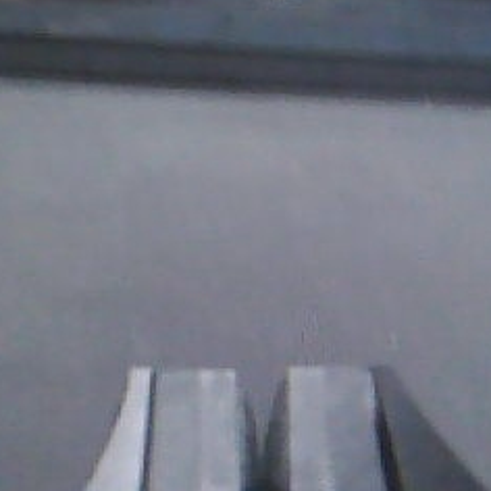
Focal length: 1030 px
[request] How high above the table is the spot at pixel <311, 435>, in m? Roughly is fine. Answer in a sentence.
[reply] It's 0.23 meters up.
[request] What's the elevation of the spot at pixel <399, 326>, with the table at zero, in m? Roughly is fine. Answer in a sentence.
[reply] It's 0.00 meters up.
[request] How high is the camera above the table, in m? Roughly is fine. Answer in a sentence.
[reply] The camera is at 0.29 meters.
